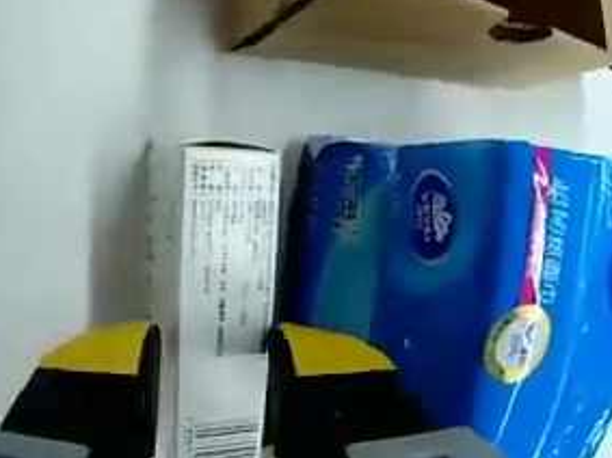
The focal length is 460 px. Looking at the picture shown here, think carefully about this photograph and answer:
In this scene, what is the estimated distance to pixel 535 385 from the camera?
0.340 ft

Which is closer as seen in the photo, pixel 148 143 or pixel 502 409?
pixel 502 409

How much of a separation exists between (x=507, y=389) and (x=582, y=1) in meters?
0.18

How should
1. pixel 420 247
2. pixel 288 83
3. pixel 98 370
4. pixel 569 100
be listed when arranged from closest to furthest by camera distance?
pixel 98 370 → pixel 420 247 → pixel 288 83 → pixel 569 100

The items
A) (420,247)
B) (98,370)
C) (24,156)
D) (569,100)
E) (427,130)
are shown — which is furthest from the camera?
(569,100)

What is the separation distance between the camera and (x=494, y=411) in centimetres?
10.3

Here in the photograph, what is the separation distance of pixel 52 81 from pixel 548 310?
7.02 inches

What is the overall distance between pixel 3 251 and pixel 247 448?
0.376 ft

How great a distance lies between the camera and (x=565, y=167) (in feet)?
0.33

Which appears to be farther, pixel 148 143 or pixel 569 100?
pixel 569 100

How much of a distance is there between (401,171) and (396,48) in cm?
5.8

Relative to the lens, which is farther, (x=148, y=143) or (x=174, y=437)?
(x=148, y=143)

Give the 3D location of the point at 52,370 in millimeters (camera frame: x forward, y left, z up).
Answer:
(81, 49, -32)

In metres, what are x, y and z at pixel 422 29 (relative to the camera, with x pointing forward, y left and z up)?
(0.139, -0.042, 0.063)

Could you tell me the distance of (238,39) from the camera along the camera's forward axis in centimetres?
16.8

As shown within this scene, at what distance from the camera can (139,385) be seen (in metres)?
0.08

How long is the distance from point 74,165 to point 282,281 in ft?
0.33

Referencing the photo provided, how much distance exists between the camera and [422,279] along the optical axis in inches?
4.83

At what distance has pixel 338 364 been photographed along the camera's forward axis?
0.10 metres

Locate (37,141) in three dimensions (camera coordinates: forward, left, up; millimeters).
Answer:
(147, 99, 30)

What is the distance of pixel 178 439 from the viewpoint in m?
0.12

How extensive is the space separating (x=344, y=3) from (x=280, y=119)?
80 mm

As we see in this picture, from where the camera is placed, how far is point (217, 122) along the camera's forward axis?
179mm
